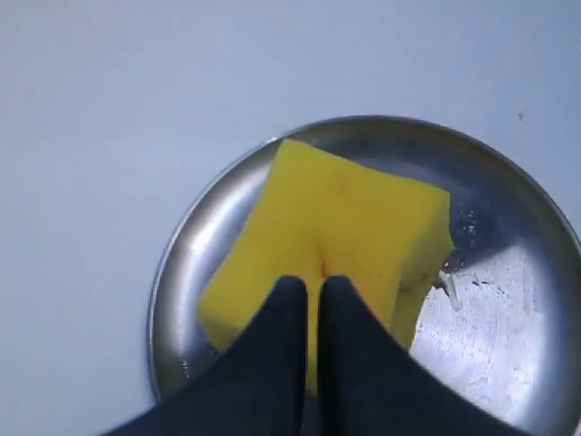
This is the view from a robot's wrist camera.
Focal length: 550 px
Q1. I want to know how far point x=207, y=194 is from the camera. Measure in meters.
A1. 0.380 m

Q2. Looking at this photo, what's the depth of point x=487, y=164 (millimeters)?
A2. 359 mm

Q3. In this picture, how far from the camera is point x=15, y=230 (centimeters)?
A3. 40.8 cm

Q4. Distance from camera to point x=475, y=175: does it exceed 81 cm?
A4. No

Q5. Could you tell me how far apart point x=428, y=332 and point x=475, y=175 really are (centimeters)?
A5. 10.8 cm

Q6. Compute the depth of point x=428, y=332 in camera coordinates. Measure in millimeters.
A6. 327 mm

